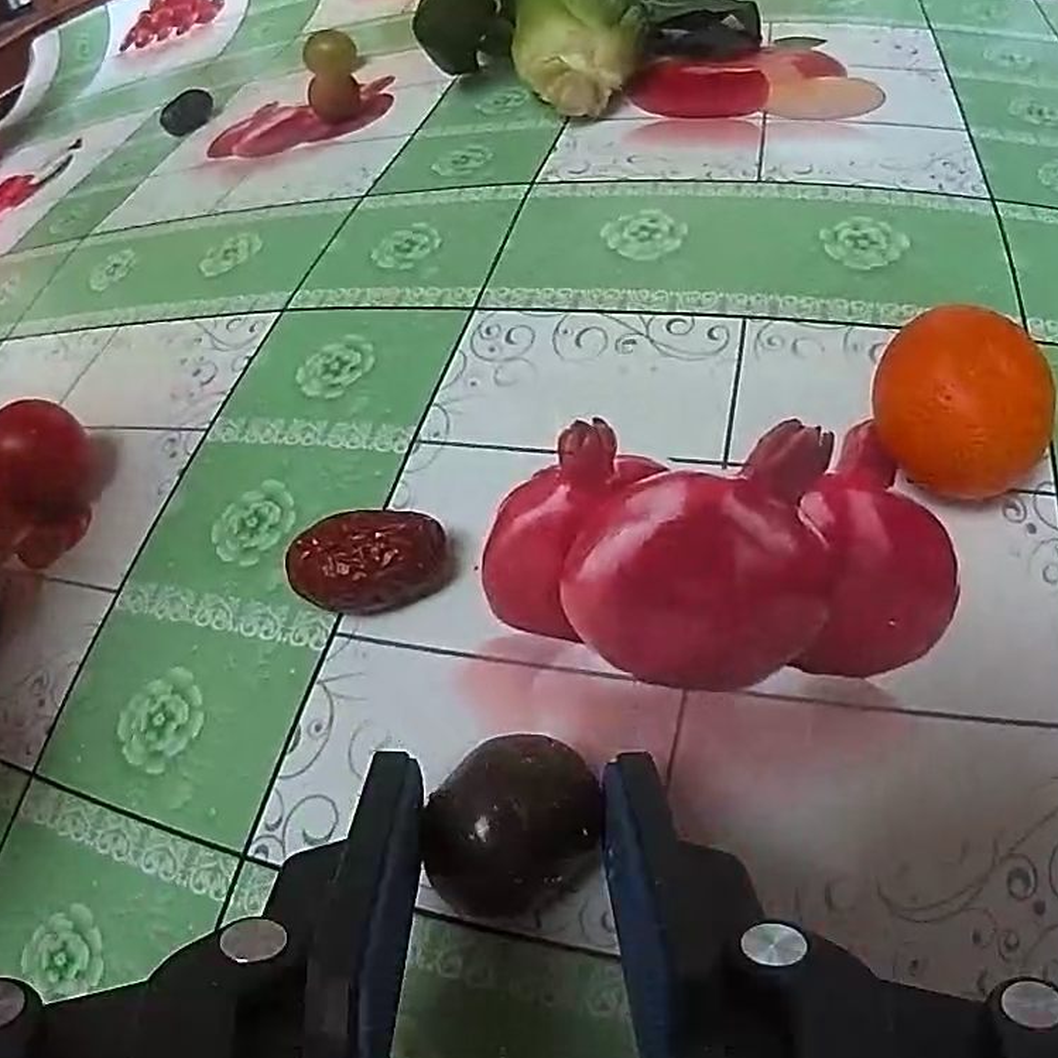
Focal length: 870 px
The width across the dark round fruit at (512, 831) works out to 2.8 cm.
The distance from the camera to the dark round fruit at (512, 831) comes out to 11.2 cm.
